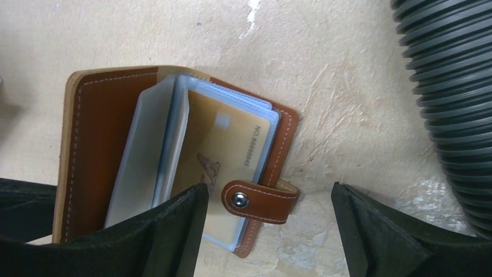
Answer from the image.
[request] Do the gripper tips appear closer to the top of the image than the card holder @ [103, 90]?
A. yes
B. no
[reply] B.
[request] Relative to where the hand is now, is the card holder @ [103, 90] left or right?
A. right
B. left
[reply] B.
